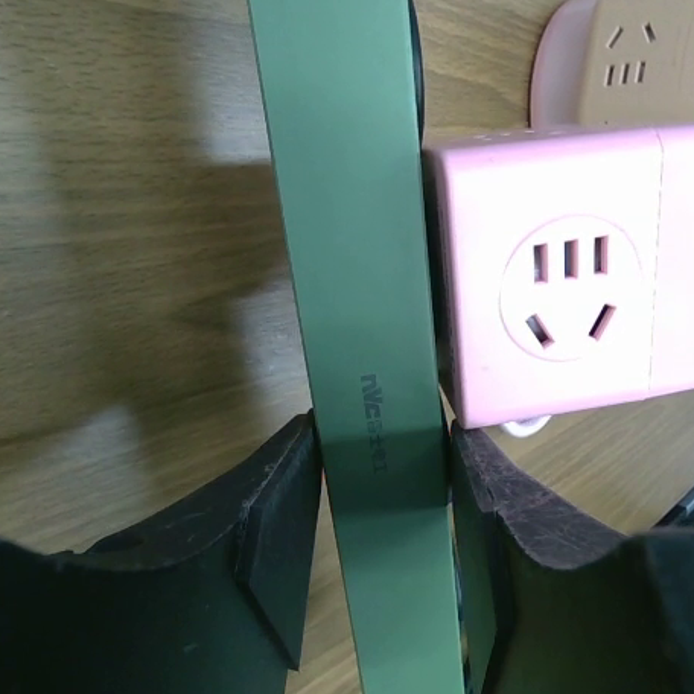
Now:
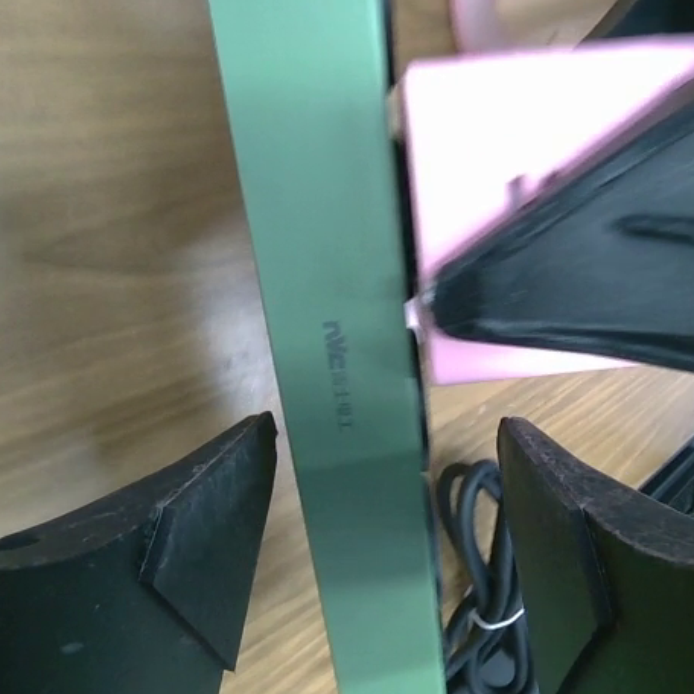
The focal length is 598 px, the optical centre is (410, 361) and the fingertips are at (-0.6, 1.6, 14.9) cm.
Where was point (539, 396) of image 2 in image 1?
[561, 456]
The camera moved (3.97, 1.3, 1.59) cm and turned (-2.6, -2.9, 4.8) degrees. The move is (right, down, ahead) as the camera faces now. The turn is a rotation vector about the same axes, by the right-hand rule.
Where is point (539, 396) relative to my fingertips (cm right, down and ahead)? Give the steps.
Same point in image 1: (561, 456)
Lens distortion: small
Without the rotation = (561, 456) rotated by (2.6, 2.9, -4.8) degrees = (599, 415)
Parallax in x = 599 − 539 = 60 px
Pixels from centre = 599 − 410 = 189 px
Depth = (focal length × move right − pixels from centre × move ahead) ÷ parallax = (598 × 3.97 − 189 × 1.59) ÷ 60 = (2374.06 − 300.51) ÷ 60 = 2073.55 ÷ 60 = 34.6 cm
Right of the camera = (x − centre x) × depth ÷ focal length = (539 − 410) × 34.6 ÷ 598 = 7.5 cm
Down from the camera = (y − centre y) × depth ÷ focal length = (396 − 361) × 34.6 ÷ 598 = 2.0 cm
From the fingertips = (right, down, depth) − fingertips = (7.5, 2.0, 34.6) − (-0.6, 1.6, 14.9) = (8.1, 0.4, 19.7) cm
Would closing now pinch that exact spot? no
